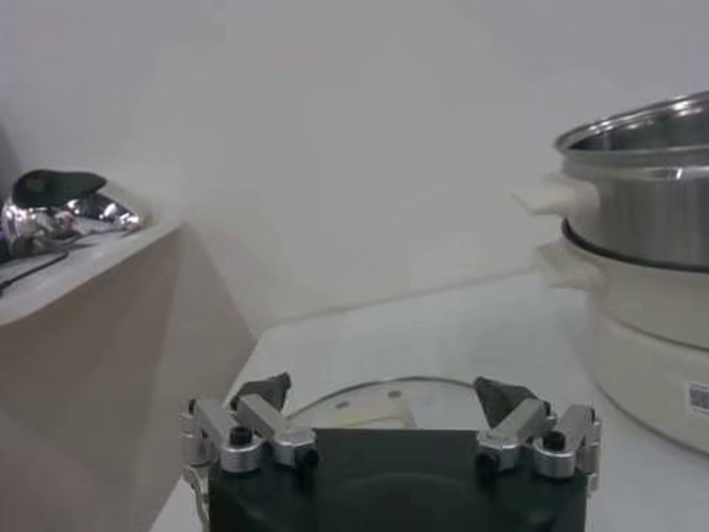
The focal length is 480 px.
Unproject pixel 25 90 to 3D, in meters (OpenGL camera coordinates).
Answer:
(-0.463, 0.246, -0.674)

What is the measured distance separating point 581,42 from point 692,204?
43.7 centimetres

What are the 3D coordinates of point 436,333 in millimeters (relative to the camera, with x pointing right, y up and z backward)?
(104, -85, -597)

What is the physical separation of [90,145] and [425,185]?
1.591 feet

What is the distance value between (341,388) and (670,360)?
0.33m

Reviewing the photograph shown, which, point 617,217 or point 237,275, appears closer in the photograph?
point 617,217

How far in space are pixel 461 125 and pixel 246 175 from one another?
310mm

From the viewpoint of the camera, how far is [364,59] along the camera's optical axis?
629 mm

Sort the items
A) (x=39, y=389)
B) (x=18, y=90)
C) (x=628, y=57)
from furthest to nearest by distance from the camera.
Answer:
(x=39, y=389), (x=18, y=90), (x=628, y=57)

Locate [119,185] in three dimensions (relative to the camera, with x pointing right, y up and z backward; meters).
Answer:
(-0.345, 0.117, -0.701)

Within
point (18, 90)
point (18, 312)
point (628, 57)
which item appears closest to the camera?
point (18, 312)

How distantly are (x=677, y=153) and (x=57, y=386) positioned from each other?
0.92 metres

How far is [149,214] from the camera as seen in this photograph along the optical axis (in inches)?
27.28

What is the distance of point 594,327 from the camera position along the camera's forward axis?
386 mm

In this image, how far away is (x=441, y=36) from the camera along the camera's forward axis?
61.3 centimetres

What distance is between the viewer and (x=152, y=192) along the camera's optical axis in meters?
0.70

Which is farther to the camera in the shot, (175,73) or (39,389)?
(39,389)

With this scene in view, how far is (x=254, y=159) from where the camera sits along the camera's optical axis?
678 millimetres

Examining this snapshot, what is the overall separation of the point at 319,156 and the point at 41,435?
704 millimetres

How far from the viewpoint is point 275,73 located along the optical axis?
64.2cm

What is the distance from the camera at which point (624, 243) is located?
306 mm

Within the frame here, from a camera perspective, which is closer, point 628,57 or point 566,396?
point 566,396

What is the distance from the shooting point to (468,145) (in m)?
0.65
